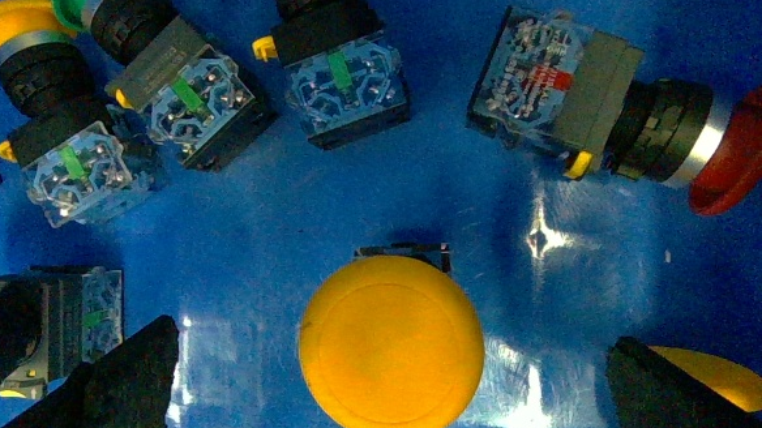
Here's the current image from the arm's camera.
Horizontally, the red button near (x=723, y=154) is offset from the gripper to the right.
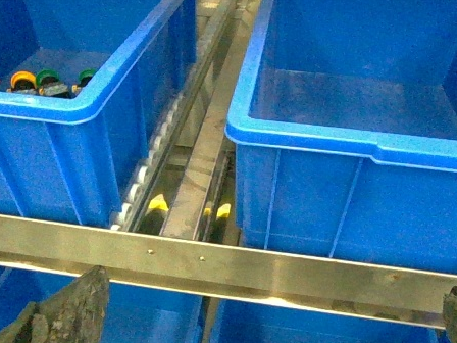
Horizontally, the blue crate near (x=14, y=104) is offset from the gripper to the left.
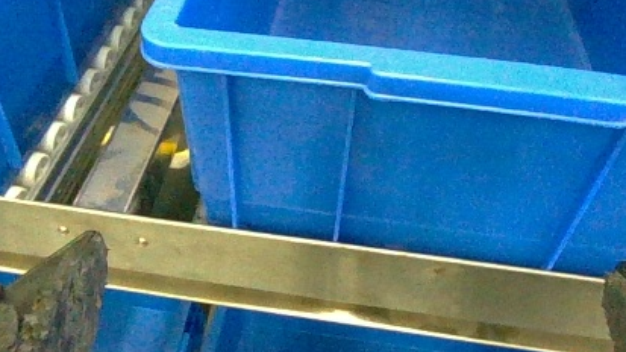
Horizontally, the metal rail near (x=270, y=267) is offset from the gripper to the left.
